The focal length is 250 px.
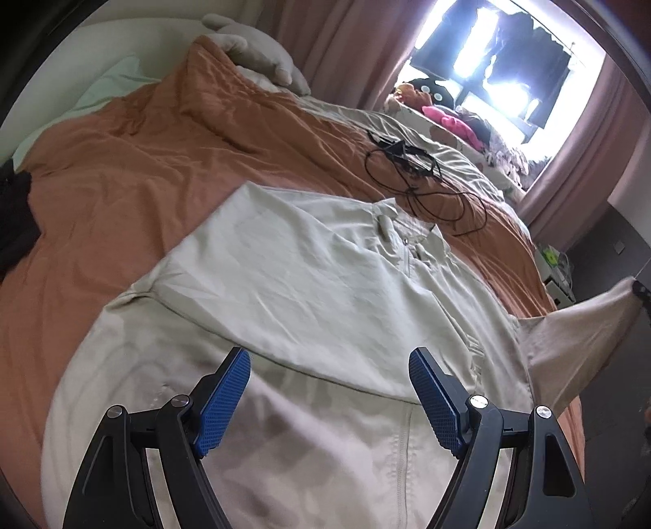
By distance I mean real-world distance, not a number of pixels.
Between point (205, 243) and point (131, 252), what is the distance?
0.11 metres

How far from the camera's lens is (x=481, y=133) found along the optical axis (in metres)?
1.20

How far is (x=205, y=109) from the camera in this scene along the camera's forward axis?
488mm

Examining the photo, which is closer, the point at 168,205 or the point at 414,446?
the point at 414,446

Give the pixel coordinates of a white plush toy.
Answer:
(259, 52)

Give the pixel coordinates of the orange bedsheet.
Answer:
[121,171]

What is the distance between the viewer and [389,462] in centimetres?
19.8

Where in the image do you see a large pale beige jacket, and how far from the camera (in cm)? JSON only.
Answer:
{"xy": [308, 292], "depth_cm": 31.6}

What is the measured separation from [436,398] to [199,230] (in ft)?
1.10

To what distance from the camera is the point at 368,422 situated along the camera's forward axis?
0.738 feet

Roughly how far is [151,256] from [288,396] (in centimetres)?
23.9

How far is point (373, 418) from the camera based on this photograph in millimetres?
230

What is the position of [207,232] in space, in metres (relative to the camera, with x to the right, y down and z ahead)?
(-0.163, -0.069, 0.310)

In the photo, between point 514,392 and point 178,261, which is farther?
point 514,392

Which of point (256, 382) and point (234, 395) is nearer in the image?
point (234, 395)

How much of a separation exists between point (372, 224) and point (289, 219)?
166mm

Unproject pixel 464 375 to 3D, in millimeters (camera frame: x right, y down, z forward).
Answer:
(187, 126, 286)

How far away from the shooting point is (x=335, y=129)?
626 mm

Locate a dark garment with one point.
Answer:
(16, 219)

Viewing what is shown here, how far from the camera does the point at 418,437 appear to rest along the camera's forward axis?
227 mm

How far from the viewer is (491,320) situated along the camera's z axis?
43.3cm
